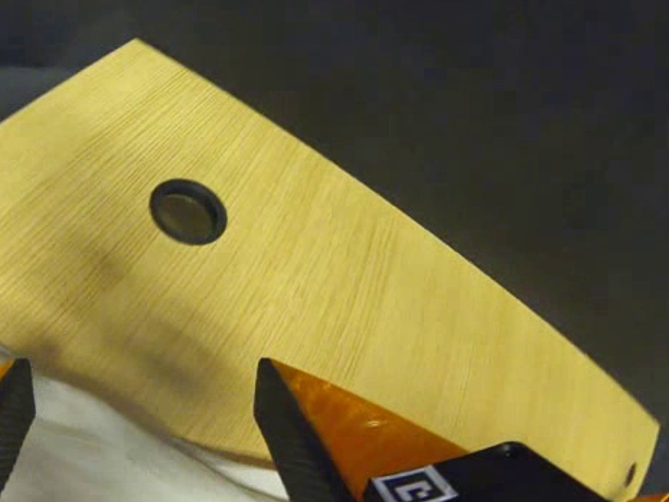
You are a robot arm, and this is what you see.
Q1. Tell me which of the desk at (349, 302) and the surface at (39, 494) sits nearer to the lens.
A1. surface at (39, 494)

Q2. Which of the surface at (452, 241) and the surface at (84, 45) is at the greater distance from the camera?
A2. surface at (452, 241)

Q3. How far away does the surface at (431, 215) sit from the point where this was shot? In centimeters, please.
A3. 45.0

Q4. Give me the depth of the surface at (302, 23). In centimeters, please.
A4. 31.0

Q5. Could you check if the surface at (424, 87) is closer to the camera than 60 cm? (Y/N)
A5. Y

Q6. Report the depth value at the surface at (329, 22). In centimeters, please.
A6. 30.4

